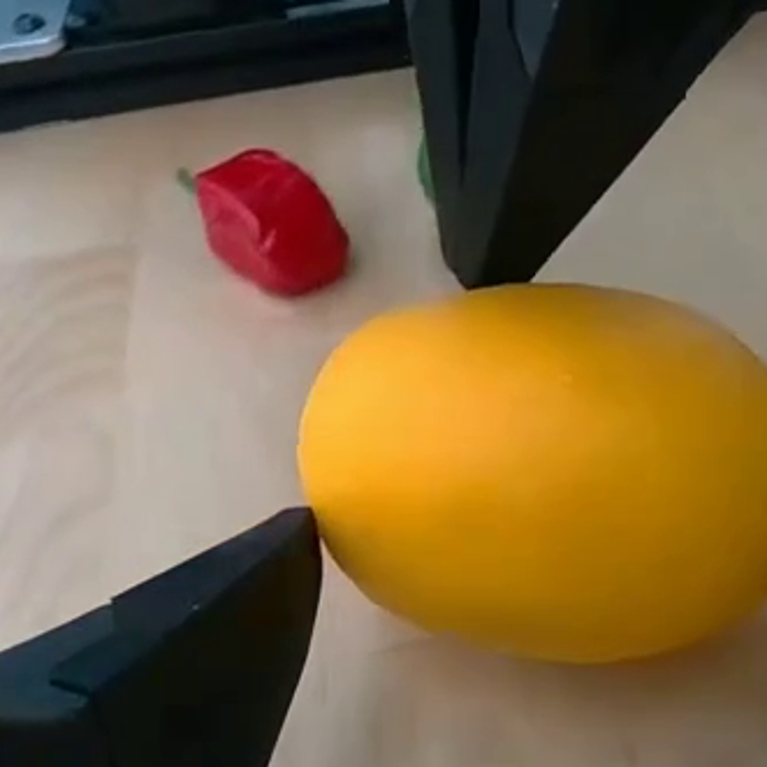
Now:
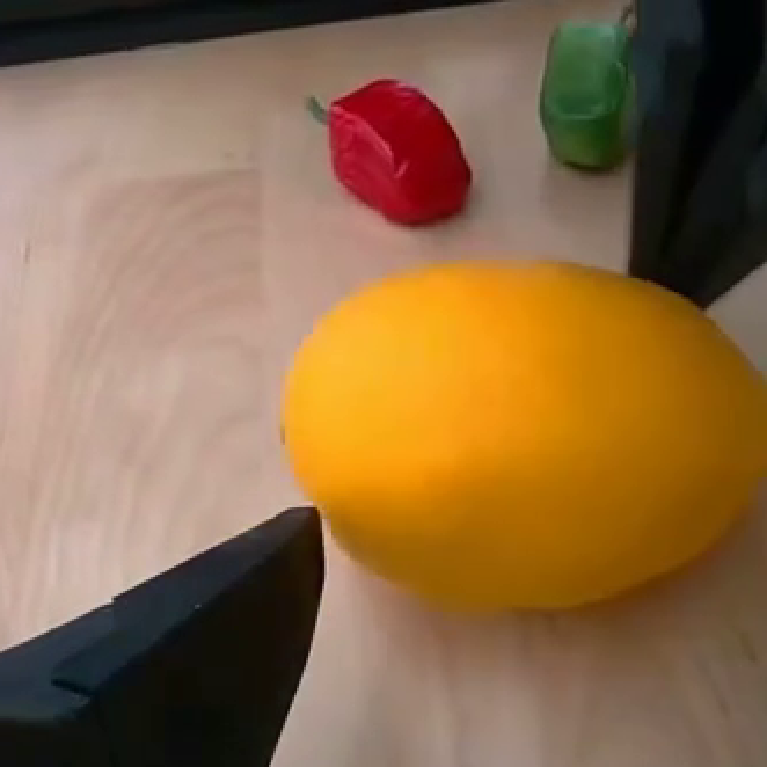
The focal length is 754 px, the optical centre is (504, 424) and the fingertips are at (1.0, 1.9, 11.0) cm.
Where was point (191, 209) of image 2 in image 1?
[58, 288]
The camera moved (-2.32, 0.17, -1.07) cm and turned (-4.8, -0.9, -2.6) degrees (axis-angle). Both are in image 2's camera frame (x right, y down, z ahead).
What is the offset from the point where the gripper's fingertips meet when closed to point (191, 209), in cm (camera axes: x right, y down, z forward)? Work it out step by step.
Same point in image 1: (58, 288)
Lens distortion: small
Without the rotation = (58, 288) rotated by (4.8, 0.9, 2.6) degrees = (73, 203)
Disparity in x = 73 - 191 = -118 px
Pixels from centre = 73 - 504 = -431 px
Depth = (focal length × move right - pixels from centre × move ahead) / disparity = (754 × (-2.32) - (-431) × (-1.07)) / (-118) = (-1749.28 - 461.17) / (-118) = -2210.45 / (-118) = 18.7 cm
Right of the camera = (x - centre x) × depth / focal length = (191 - 504) × 18.7 / 754 = -7.8 cm
Down from the camera = (y - centre y) × depth / focal length = (209 - 424) × 18.7 / 754 = -5.3 cm
From the fingertips = (right, down, depth) - fingertips = (-7.8, -5.3, 18.7) - (1.0, 1.9, 11.0) = (-8.8, -7.2, 7.7) cm
If I closed now, would that point be between the fingertips? no
